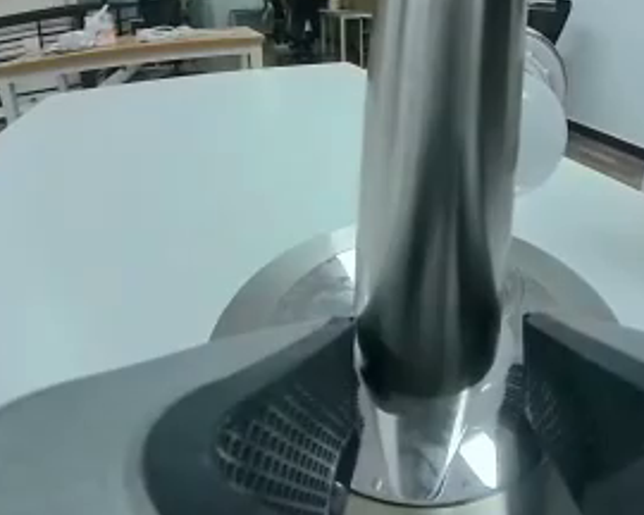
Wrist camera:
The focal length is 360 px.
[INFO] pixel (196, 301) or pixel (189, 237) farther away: pixel (189, 237)
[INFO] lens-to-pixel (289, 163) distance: 13in
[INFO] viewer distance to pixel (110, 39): 54in
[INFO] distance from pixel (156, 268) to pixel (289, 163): 6in
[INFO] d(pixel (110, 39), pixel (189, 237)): 66in
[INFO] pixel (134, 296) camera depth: 9in
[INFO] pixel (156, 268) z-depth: 9in
